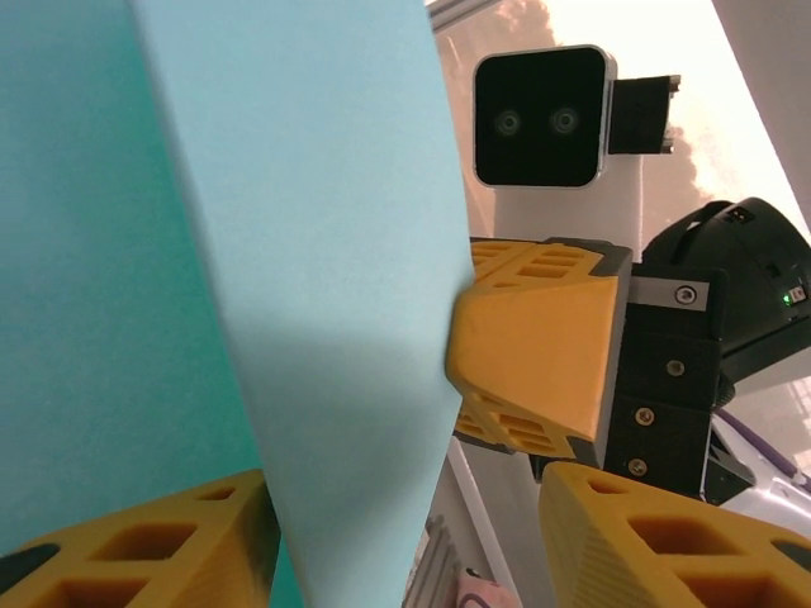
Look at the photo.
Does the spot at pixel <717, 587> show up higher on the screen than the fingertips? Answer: No.
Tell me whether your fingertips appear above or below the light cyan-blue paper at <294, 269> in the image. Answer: In the image, the fingertips are below the light cyan-blue paper at <294, 269>.
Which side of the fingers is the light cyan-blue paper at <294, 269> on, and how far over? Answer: Roughly 1.7 centimeters left.
